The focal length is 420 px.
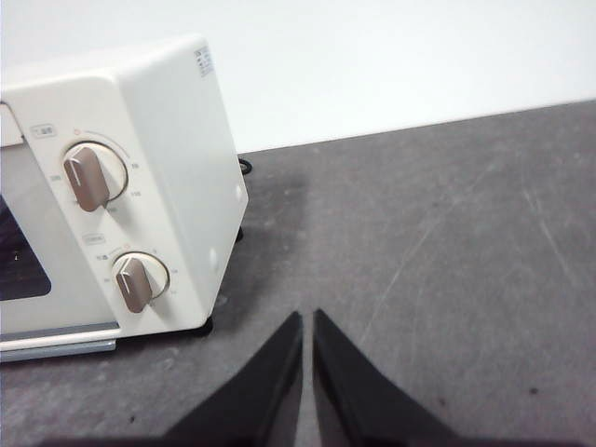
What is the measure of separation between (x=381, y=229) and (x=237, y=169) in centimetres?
16.1

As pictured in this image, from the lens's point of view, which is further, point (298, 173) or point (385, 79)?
point (385, 79)

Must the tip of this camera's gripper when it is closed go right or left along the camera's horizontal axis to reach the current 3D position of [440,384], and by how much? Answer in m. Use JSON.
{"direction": "right", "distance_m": 0.081}

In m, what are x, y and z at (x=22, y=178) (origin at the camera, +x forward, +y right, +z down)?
(0.246, -0.165, -0.026)

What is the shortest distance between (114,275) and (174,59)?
0.15 m

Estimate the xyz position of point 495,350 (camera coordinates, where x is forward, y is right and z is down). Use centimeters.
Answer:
(26.9, 12.1, 8.2)

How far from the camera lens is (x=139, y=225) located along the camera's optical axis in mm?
258

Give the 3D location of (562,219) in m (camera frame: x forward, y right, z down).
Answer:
(0.384, 0.233, -0.003)

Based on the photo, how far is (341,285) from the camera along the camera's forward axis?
1.164ft

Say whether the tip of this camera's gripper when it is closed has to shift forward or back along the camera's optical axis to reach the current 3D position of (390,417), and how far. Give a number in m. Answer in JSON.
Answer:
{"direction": "back", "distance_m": 0.054}

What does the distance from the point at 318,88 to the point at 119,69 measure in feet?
1.56

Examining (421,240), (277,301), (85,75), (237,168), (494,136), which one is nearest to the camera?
(85,75)

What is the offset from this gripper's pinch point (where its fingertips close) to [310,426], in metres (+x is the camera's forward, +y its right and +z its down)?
(0.122, 0.002, 0.090)

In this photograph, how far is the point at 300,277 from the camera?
37.6 cm

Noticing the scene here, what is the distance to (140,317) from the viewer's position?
294 mm

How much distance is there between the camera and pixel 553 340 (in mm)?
268

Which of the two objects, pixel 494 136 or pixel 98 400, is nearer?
pixel 98 400

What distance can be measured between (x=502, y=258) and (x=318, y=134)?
1.381 ft

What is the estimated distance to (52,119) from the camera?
8.95 inches

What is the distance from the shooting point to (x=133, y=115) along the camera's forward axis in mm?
229

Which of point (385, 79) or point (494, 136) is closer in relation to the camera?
point (494, 136)

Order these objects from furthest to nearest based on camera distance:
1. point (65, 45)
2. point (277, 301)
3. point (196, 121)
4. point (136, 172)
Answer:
point (65, 45) → point (277, 301) → point (196, 121) → point (136, 172)

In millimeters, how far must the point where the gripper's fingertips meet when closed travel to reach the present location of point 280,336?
23

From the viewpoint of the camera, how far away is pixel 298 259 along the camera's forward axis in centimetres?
40.1

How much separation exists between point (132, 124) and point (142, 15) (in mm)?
488

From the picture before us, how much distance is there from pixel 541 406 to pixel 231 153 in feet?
1.07

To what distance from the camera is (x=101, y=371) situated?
315mm
